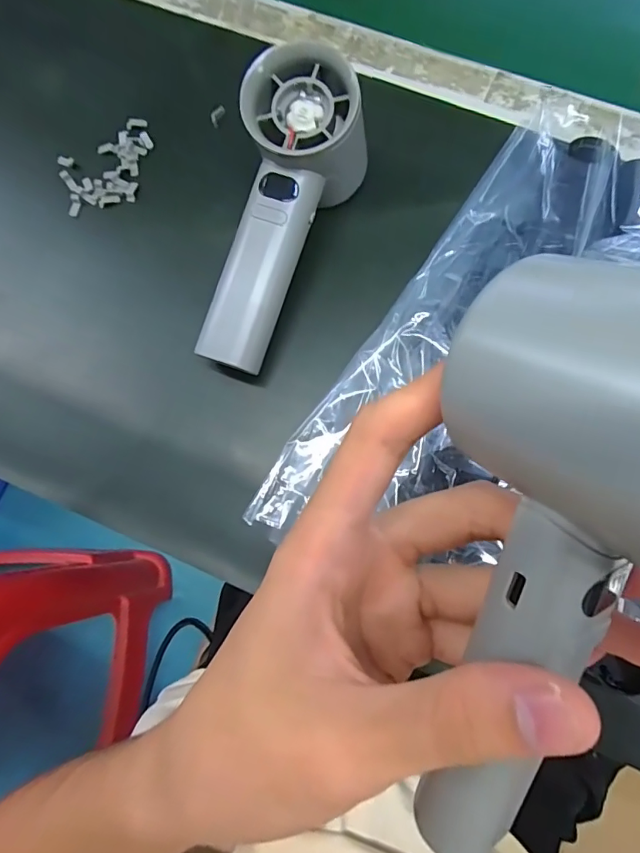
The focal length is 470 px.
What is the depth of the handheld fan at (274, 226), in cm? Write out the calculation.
Opposite edges: (314, 42), (255, 375)
Physical size ≈ 18.0 cm
Apparent size = √((314 - 255)² + (375 - 42)²) = 338 px
Distance = focal length × physical size / apparent size = 470 × 18.0 / 338 = 25.0 cm
